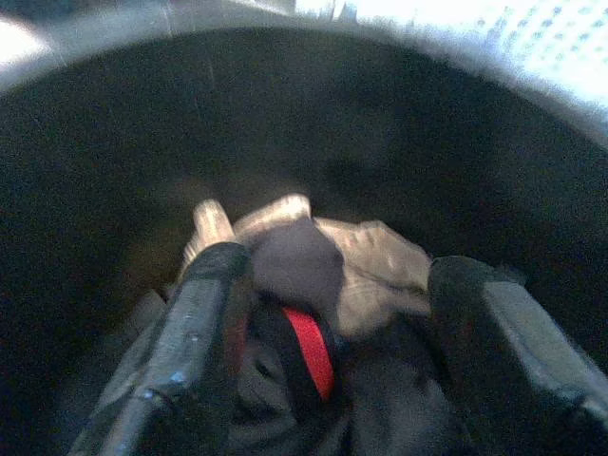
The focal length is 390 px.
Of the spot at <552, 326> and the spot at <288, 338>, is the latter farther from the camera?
yes
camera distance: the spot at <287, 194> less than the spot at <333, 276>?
no
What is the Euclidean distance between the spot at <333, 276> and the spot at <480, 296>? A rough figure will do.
17 centimeters
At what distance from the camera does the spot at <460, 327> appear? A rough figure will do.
8 centimeters
